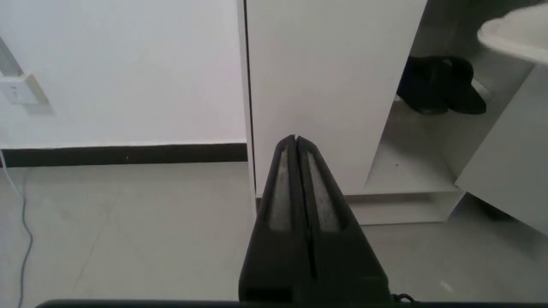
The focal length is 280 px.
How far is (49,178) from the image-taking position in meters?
0.808

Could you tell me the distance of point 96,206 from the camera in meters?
0.741

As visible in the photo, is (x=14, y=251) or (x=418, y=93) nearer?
(x=418, y=93)

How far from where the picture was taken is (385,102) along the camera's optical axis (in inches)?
17.54

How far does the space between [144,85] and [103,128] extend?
0.634ft

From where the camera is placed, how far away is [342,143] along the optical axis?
1.635 feet

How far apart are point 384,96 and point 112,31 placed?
572mm

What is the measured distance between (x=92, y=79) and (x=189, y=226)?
424mm

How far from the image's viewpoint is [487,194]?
0.576 meters

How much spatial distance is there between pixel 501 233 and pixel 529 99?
0.398m

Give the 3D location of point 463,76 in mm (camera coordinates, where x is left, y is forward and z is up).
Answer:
(-363, 534, 154)

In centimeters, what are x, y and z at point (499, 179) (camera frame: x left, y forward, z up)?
(-44.2, 54.7, -4.3)

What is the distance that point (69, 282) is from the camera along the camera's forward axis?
1.985ft

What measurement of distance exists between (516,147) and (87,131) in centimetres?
98.4

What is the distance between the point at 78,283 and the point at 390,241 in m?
0.705

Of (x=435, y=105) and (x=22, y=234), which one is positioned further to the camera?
(x=22, y=234)

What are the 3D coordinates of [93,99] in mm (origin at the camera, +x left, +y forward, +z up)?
(453, 707, 145)

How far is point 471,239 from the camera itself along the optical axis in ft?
2.231

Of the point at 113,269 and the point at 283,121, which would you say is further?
the point at 113,269

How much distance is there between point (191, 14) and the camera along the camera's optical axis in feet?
1.923

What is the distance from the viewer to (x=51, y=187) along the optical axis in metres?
0.784
